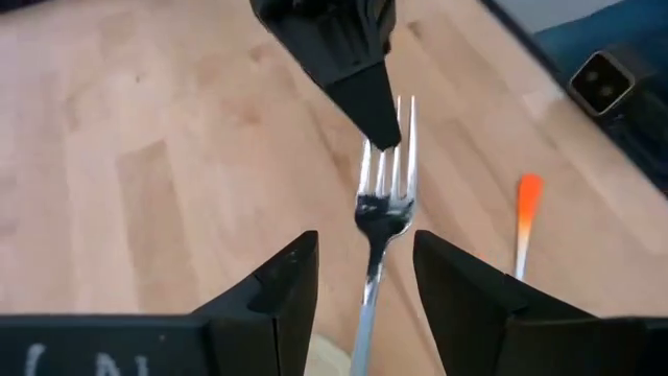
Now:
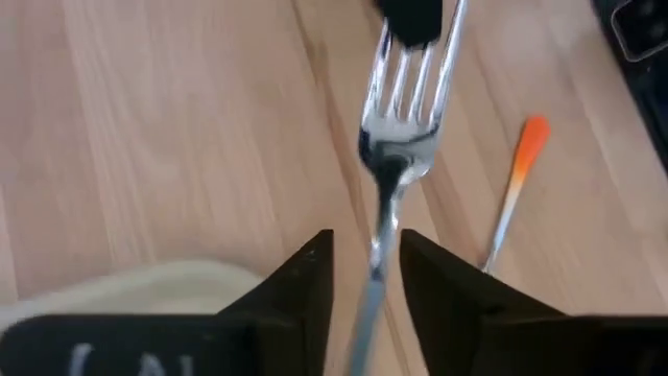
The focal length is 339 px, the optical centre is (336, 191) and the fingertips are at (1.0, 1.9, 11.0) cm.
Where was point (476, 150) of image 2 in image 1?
[482, 211]
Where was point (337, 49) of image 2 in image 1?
[356, 156]
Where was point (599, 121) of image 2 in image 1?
[588, 167]
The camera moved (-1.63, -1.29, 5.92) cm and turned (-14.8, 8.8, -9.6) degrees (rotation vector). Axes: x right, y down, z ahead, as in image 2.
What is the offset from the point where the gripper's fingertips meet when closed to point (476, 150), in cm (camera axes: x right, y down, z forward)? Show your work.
Match in image 1: (482, 211)
Lens distortion: small
With the camera's turn undone = (482, 211) rotated by (14.8, -8.8, 9.6) degrees = (427, 143)
Disparity in x = 427 - 476 = -49 px
Pixels from centre = 427 - 336 = 91 px
Depth = (focal length * move right - pixels from centre * move ahead) / disparity = (339 * (-1.63) - 91 * 5.92) / (-49) = (-552.57 - 538.72) / (-49) = -1091.29 / (-49) = 22.3 cm
Right of the camera = (x - centre x) * depth / focal length = (476 - 336) * 22.3 / 339 = 9.2 cm
Down from the camera = (y - centre y) * depth / focal length = (150 - 191) * 22.3 / 339 = -2.7 cm
From the fingertips = (right, down, depth) - fingertips = (9.2, -2.7, 22.3) - (1.0, 1.9, 11.0) = (8.2, -4.6, 11.3) cm
If I closed now, would that point be between the fingertips? no
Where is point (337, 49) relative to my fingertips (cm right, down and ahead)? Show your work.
Match in image 1: (356, 156)
Lens distortion: small
With the camera's turn undone = (356, 156) rotated by (14.8, -8.8, 9.6) degrees = (317, 63)
Disparity in x = 317 - 337 = -20 px
Pixels from centre = 317 - 336 = -19 px
Depth = (focal length * move right - pixels from centre * move ahead) / disparity = (339 * (-1.63) - (-19) * 5.92) / (-20) = (-552.57 - (-112.48)) / (-20) = -440.09 / (-20) = 22.0 cm
Right of the camera = (x - centre x) * depth / focal length = (337 - 336) * 22.0 / 339 = 0.1 cm
Down from the camera = (y - centre y) * depth / focal length = (49 - 191) * 22.0 / 339 = -9.2 cm
From the fingertips = (right, down, depth) - fingertips = (0.1, -9.2, 22.0) - (1.0, 1.9, 11.0) = (-0.9, -11.1, 11.0) cm
If I closed now, would that point be between the fingertips? no
